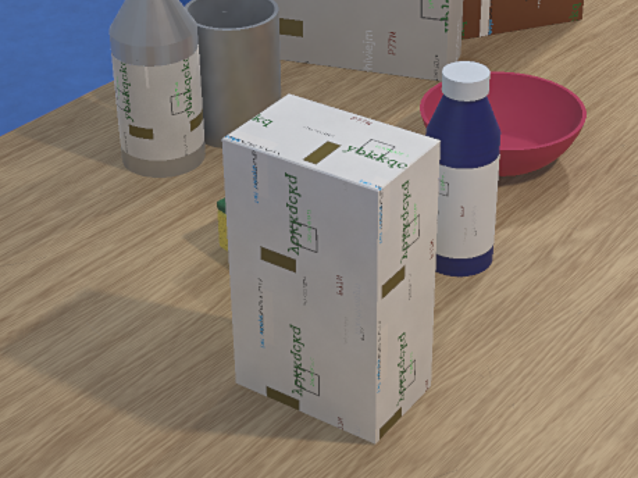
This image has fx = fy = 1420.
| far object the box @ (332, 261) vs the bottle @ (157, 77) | The bottle. |
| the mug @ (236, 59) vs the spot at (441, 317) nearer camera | The spot at (441, 317). |
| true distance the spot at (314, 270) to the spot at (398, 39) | 0.452m. |
